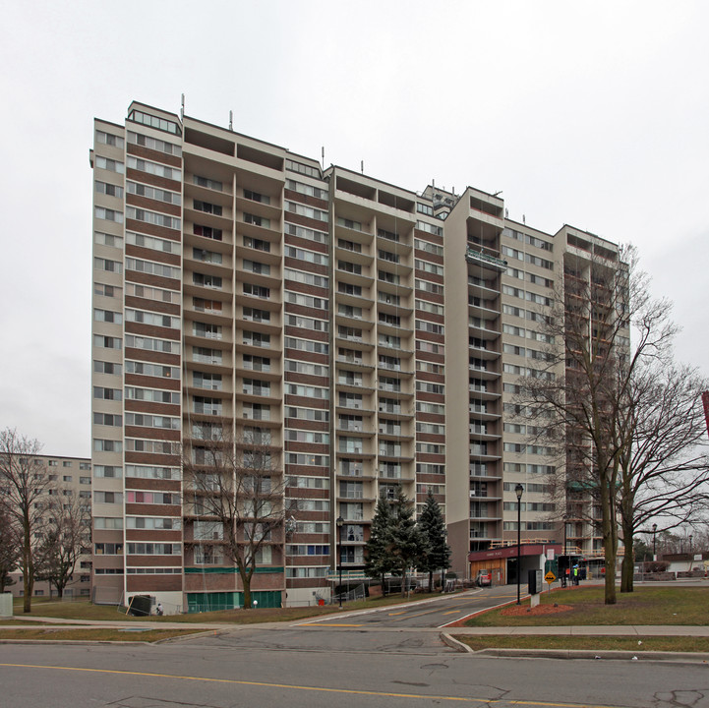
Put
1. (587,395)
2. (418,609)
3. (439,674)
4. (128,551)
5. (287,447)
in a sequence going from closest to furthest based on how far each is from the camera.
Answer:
1. (439,674)
2. (587,395)
3. (418,609)
4. (128,551)
5. (287,447)

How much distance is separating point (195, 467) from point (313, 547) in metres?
21.3

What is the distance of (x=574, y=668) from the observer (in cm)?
1252

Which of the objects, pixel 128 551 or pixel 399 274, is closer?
pixel 128 551

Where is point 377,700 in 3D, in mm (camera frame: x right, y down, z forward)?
(351, 5380, 10109)

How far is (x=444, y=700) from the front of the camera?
32.8ft

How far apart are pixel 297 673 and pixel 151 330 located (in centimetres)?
4923

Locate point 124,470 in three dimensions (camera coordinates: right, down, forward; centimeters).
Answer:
(-1951, 988, 5522)

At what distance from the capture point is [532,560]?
66.4m

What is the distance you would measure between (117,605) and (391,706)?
49.1 metres

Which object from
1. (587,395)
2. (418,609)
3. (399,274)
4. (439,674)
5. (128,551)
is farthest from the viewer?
(399,274)

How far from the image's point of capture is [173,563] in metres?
55.4

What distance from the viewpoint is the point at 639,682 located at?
1073cm

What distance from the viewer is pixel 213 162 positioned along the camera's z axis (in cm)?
6431

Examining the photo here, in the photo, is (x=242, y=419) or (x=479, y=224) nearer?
(x=242, y=419)

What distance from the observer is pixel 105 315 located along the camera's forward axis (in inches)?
2269

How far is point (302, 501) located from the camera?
210ft

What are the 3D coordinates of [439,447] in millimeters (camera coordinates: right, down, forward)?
(9811, 10894, 75562)

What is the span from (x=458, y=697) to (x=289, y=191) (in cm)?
6467

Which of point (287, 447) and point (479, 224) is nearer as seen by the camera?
point (287, 447)

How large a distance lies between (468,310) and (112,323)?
39.2m

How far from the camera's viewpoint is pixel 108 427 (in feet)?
184

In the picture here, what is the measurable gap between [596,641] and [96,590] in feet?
159
